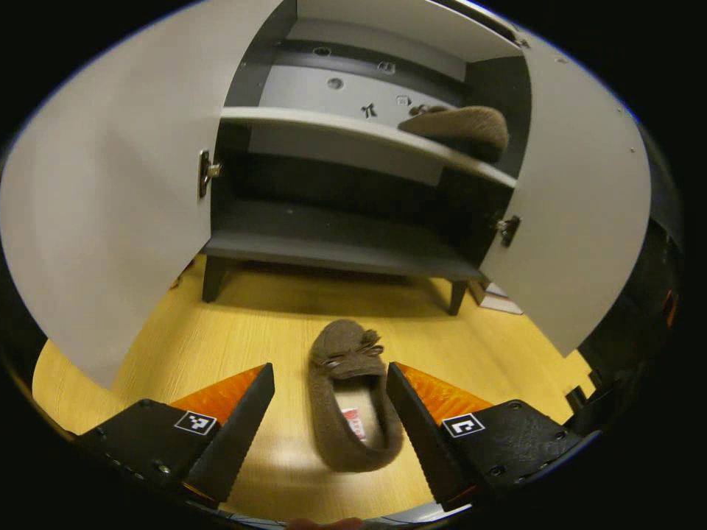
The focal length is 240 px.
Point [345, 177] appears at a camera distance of 0.53 metres.
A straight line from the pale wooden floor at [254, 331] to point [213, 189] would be 0.23 metres long.
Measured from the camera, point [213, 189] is 0.26 metres away.
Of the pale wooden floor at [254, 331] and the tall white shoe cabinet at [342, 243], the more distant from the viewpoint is the tall white shoe cabinet.
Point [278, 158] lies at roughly 0.47 metres from the camera.
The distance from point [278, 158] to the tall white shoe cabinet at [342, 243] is 0.30 metres.
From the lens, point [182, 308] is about 0.30 metres away.
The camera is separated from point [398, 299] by 0.46 metres.
